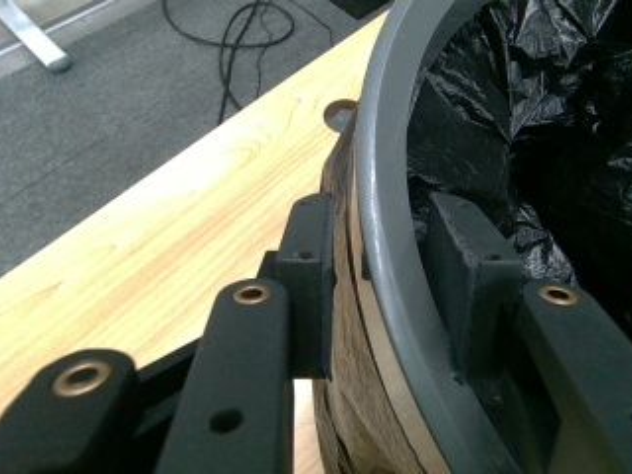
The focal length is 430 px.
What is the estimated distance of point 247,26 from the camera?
146.7cm

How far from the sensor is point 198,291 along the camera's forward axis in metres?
0.373

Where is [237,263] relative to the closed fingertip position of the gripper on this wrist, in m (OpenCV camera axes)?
(-0.087, 0.021, 0.274)

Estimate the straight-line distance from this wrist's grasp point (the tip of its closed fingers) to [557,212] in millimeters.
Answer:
133

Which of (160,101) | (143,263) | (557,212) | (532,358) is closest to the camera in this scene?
(532,358)

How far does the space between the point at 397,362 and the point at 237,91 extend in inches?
53.80

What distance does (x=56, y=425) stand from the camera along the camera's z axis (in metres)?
0.052

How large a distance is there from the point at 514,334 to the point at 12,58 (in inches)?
68.36

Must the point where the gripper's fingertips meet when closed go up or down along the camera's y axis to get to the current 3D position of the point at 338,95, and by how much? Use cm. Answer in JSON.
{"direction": "up", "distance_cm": 15.9}

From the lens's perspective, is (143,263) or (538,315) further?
(143,263)

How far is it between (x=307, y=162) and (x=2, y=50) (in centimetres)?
145.9

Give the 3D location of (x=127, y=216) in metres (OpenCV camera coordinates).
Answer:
(-0.171, -0.019, 0.408)

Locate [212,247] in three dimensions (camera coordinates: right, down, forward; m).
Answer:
(-0.091, 0.010, 0.392)

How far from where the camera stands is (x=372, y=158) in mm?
87

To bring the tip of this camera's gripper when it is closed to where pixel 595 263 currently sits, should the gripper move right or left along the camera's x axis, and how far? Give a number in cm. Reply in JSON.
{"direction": "right", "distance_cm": 11.1}

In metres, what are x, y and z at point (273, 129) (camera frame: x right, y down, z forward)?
(-0.043, -0.113, 0.454)

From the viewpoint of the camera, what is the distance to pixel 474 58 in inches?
5.22

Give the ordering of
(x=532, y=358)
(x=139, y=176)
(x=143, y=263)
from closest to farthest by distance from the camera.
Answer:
(x=532, y=358) → (x=143, y=263) → (x=139, y=176)

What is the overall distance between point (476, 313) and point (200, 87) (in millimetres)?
1402

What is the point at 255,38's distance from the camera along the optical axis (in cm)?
144.1

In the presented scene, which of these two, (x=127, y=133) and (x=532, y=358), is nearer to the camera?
(x=532, y=358)

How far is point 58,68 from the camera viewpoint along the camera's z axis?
1.360 meters

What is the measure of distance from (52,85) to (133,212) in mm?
1199

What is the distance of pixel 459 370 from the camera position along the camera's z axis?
0.245ft

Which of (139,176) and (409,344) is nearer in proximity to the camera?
(409,344)

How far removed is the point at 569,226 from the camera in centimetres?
19.5

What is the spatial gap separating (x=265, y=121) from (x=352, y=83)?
0.110 meters
